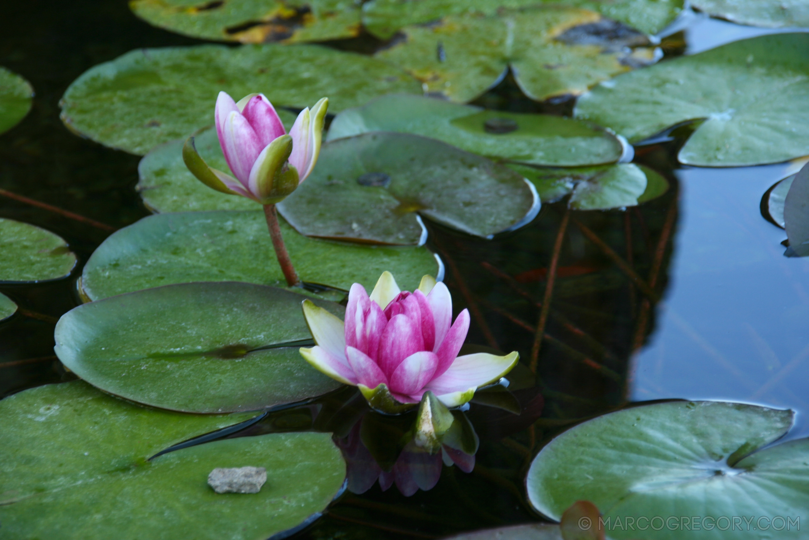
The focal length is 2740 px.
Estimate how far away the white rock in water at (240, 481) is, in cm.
179.4
